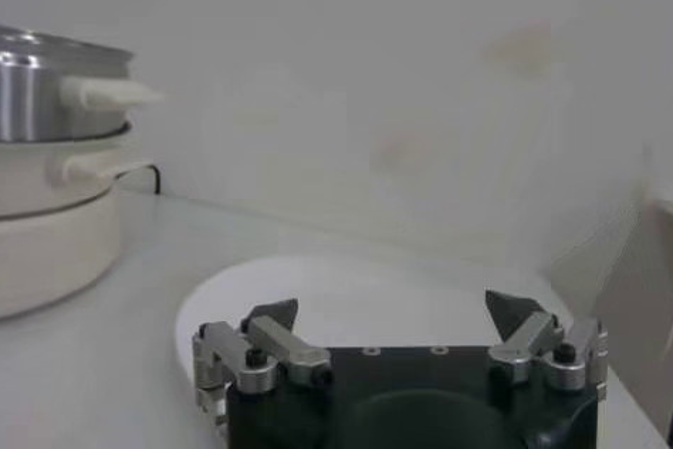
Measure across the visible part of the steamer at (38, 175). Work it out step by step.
Real size ≈ 21.9 cm
Endpoints: (38, 33), (38, 307)
Size in pixels = 307 - 33 = 274 px
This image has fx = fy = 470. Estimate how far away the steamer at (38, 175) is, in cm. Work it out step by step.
Distance from the camera = focal length · real size / size in pixels = 470 · 21.9 / 274 = 37.6 cm
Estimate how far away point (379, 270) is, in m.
0.566
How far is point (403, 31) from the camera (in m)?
0.664
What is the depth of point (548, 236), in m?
0.721
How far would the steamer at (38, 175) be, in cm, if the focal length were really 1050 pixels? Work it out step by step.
Distance from the camera = focal length · real size / size in pixels = 1050 · 21.9 / 274 = 83.9 cm
